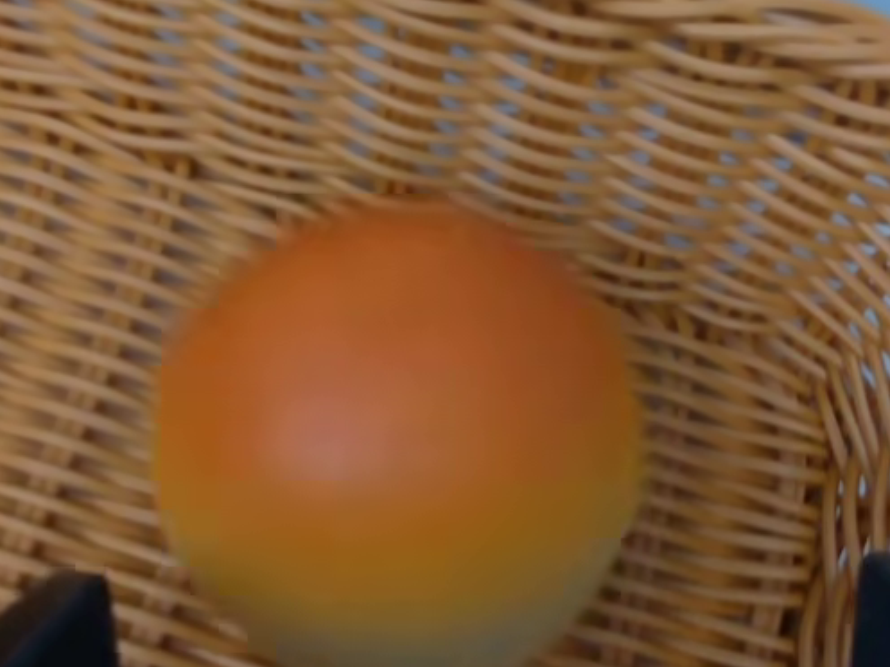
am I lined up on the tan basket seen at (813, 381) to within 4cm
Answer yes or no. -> No
